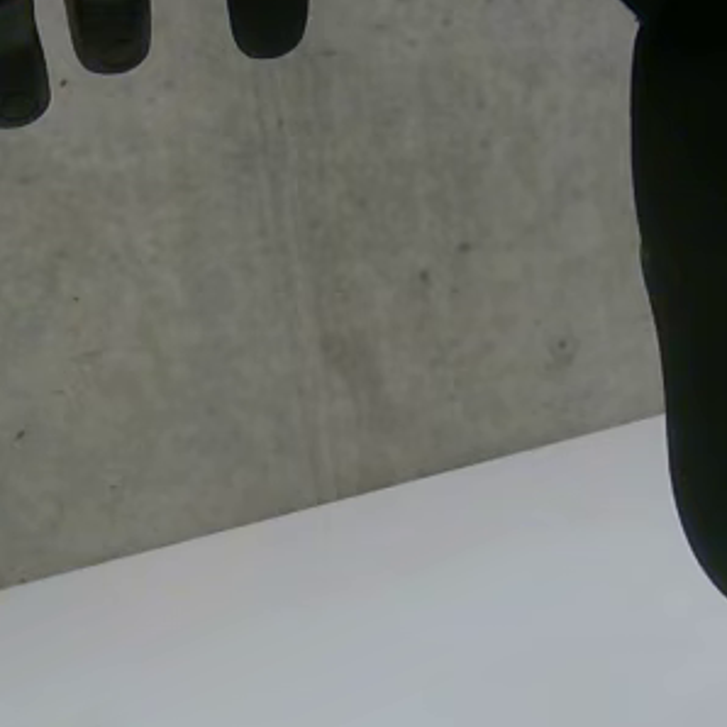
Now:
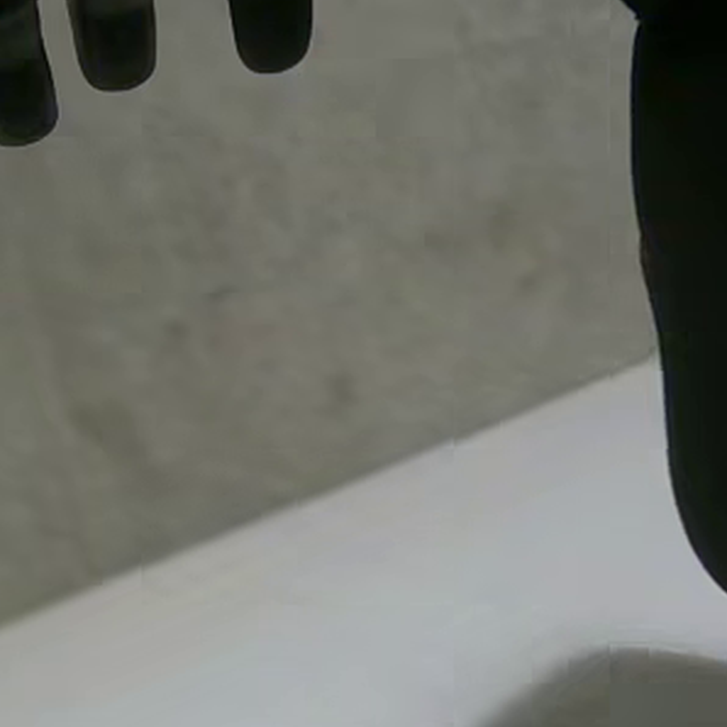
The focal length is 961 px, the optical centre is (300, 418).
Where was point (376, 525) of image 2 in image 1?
[597, 481]
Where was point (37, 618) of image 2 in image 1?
[273, 526]
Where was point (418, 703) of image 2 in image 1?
[671, 633]
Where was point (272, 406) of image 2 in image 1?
[499, 359]
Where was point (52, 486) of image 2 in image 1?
[297, 408]
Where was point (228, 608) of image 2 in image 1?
[461, 537]
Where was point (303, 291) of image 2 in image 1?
[541, 253]
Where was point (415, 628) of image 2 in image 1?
[656, 571]
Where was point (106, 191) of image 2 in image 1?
[377, 140]
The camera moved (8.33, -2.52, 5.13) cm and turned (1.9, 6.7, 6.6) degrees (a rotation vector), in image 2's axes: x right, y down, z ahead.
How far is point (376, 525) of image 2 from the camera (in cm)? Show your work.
Same point in image 1: (597, 481)
Lens distortion: small
Corrected for the turn = (597, 481) rotated by (-1.9, -6.7, -6.6) degrees = (485, 483)
Parallax in x = 485 - 376 = 109 px
Pixels from centre = 485 - 300 = 185 px
Depth = (focal length · move right - pixels from centre · move ahead) / parallax = (961 · 8.33 - 185 · 5.13) / 109 = (8005.13 - 949.05) / 109 = 7056.08 / 109 = 64.7 cm
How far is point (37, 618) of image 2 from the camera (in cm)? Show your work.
Same point in image 1: (273, 526)
Lens distortion: small
Corrected for the turn = (273, 526) rotated by (-1.9, -6.7, -6.6) degrees = (174, 568)
Parallax in x = 174 - 37 = 137 px
Pixels from centre = 174 - 300 = -126 px
Depth = (focal length · move right - pixels from centre · move ahead) / parallax = (961 · 8.33 - (-126) · 5.13) / 137 = (8005.13 - (-646.38)) / 137 = 8651.51 / 137 = 63.1 cm
